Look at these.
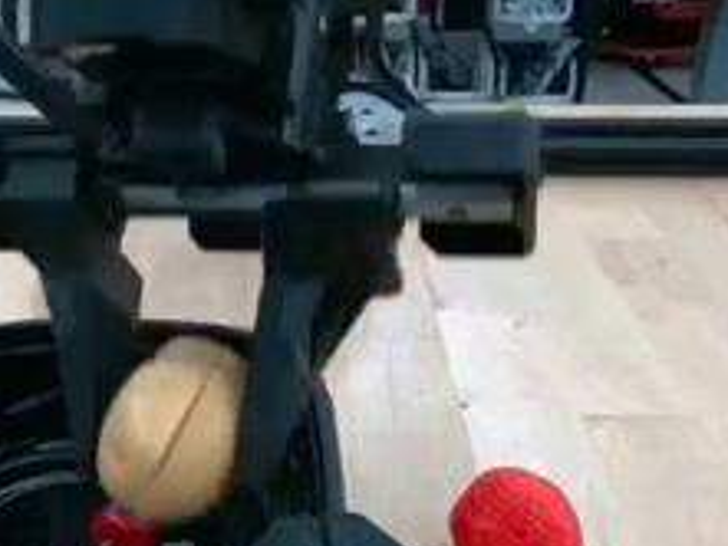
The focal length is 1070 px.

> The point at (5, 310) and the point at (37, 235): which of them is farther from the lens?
The point at (5, 310).
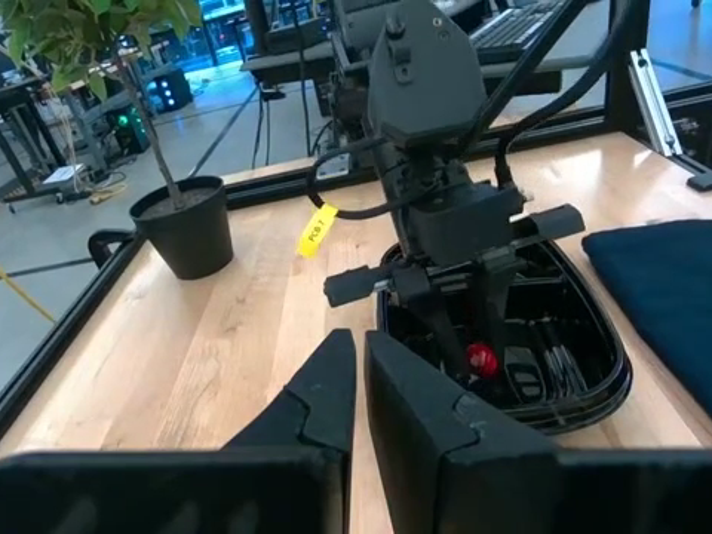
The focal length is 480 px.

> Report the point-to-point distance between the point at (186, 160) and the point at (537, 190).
354.4 centimeters.
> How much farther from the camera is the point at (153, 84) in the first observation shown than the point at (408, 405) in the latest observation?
21.2 centimeters.
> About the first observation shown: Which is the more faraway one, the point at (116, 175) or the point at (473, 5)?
The point at (473, 5).
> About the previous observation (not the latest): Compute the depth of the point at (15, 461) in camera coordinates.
36.3 centimeters.
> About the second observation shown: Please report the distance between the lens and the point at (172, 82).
530.5 centimeters.
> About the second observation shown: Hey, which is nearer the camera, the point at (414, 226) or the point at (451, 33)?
The point at (451, 33).
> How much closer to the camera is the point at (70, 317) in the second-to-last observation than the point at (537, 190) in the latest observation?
32.2 centimeters.
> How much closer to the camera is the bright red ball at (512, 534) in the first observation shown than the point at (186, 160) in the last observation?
337.6 centimeters.
